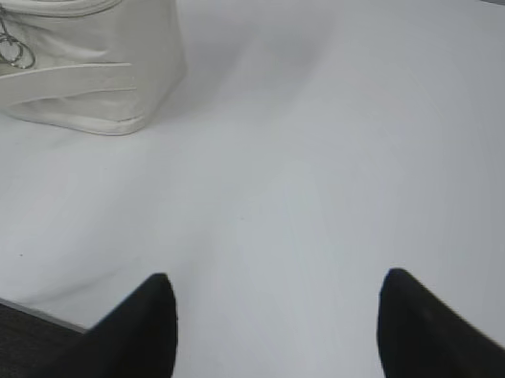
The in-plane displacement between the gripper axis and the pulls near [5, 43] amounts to 21.8cm to the left and 3.9cm up.
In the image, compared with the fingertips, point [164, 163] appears higher.
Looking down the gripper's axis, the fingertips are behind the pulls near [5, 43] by 31.6cm.
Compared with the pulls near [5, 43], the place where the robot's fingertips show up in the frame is lower.
